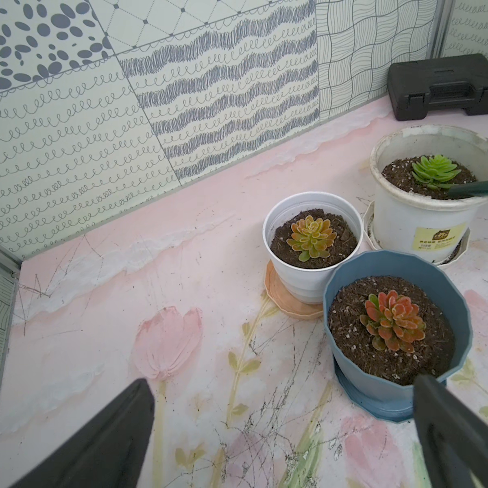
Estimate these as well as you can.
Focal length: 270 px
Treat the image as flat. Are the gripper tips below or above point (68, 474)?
above

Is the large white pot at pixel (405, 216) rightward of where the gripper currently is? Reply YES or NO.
YES

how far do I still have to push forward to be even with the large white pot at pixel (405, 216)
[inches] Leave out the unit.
10.8

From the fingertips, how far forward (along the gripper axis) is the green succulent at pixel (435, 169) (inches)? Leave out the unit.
12.4

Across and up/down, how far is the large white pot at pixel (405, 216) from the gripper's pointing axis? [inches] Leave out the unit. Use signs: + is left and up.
[-6.4, -2.1]

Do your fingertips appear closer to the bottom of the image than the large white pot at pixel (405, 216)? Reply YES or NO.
YES

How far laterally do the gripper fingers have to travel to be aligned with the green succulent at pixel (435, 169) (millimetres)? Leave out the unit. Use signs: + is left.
-211

